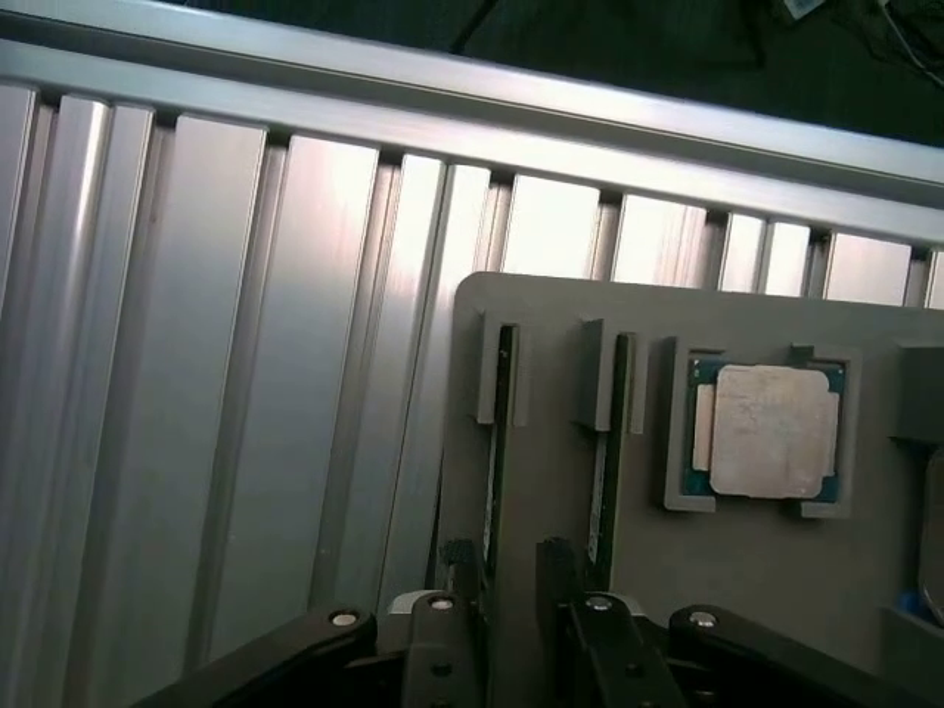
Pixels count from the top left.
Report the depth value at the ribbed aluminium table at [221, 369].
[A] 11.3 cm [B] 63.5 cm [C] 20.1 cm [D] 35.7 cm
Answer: [C]
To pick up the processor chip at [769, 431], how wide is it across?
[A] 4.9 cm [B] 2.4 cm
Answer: [A]
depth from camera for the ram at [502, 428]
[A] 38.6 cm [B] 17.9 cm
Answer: [B]
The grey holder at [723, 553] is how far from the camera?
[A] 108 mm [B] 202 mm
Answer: [B]
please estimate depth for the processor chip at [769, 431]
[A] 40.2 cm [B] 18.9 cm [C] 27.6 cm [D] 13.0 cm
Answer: [B]
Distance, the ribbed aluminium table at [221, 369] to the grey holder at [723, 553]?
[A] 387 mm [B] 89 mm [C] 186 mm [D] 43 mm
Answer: [C]
